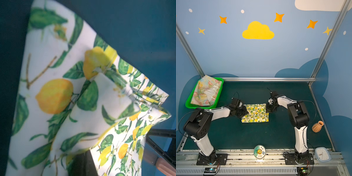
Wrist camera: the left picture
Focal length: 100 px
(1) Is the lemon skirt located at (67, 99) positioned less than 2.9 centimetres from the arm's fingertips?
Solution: No.
